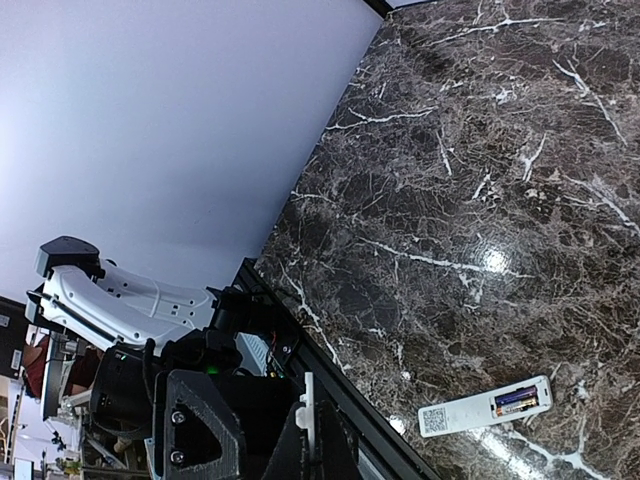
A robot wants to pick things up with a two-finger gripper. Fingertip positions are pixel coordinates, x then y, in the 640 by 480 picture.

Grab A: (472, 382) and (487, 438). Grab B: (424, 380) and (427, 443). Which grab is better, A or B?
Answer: A

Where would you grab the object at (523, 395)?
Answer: [[476, 385], [485, 435]]

